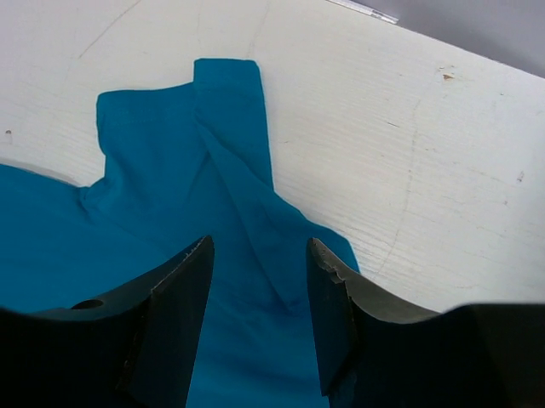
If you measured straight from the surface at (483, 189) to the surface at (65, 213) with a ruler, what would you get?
0.277 metres or so.
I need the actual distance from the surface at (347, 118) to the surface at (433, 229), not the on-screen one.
~0.092 metres
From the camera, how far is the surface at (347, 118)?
About 0.222 metres.
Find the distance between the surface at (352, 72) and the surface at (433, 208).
The distance is about 0.105 metres.
